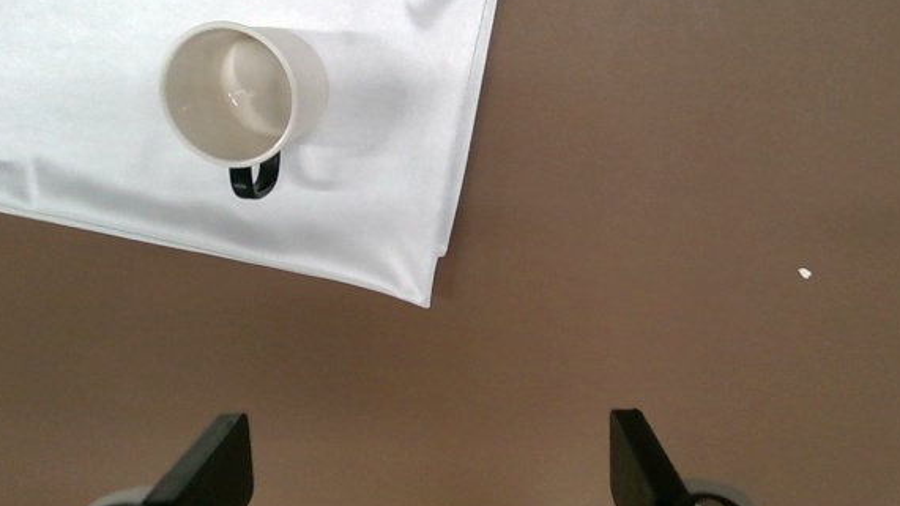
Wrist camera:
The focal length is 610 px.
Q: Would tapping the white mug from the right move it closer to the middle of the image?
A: no
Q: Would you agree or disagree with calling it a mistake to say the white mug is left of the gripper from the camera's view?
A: disagree
